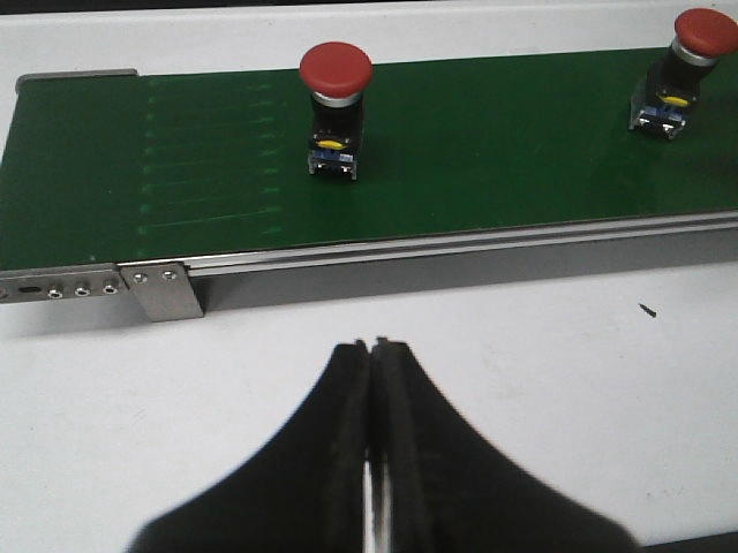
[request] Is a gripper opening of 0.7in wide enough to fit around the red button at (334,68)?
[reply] No
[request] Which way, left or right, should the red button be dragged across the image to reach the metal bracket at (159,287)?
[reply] Left
